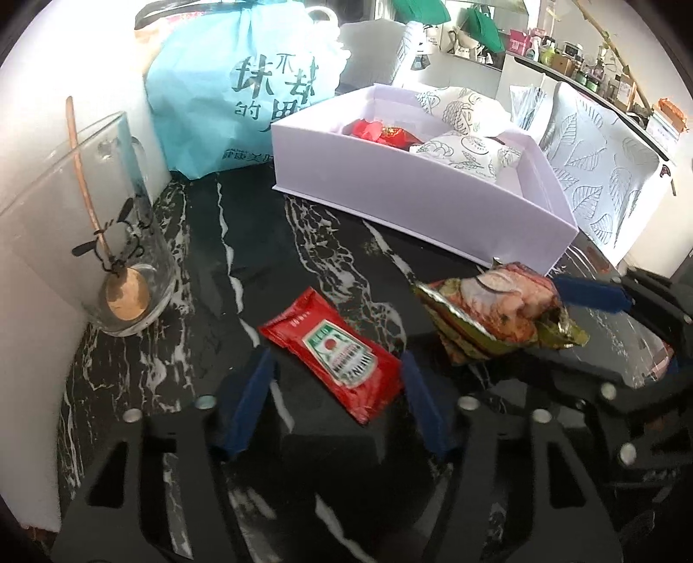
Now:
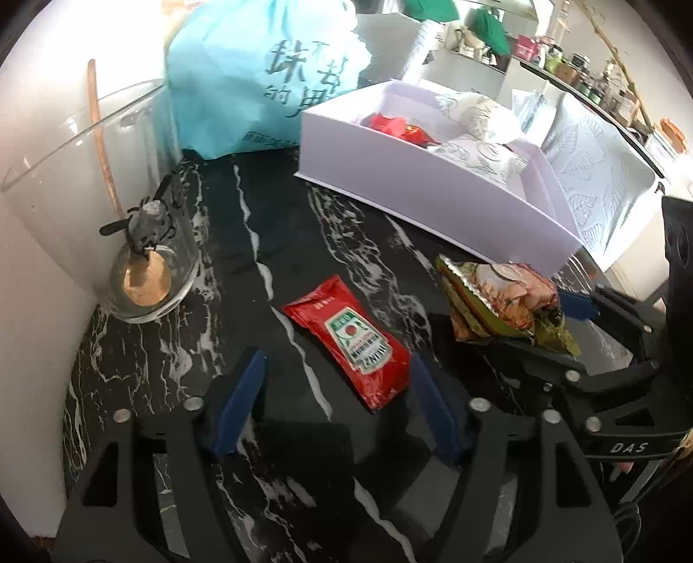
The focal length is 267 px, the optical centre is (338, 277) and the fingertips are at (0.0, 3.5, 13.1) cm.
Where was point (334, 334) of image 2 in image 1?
[313, 350]
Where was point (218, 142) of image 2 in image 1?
[199, 162]
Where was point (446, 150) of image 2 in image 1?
[429, 148]
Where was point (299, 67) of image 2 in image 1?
[266, 81]
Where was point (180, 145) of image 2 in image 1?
[166, 167]
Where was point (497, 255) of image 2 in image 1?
[484, 253]
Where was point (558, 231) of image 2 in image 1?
[553, 222]
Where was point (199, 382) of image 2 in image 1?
[172, 391]
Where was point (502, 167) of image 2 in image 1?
[490, 160]
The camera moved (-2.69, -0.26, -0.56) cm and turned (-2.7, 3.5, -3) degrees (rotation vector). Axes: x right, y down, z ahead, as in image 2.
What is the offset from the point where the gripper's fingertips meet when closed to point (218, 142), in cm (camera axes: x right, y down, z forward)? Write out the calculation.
Same point in image 1: (199, 162)
Lens distortion: too large to triangulate
Depth: about 19.9 cm
Right of the camera: about -10.8 cm
Down from the camera: about -12.1 cm
From the fingertips = (right, down, depth) - fingertips = (-10.8, -12.1, 19.9) - (0.0, 3.5, 13.1) = (-10.8, -15.6, 6.8) cm
Between the fingers? no
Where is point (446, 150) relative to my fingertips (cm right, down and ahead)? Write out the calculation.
Same point in image 1: (429, 148)
Lens distortion: too large to triangulate
Depth: about 22.5 cm
Right of the camera: about 10.6 cm
Down from the camera: about -12.5 cm
From the fingertips = (right, down, depth) - fingertips = (10.6, -12.5, 22.5) - (0.0, 3.5, 13.1) = (10.6, -16.0, 9.4) cm
Between the fingers? no
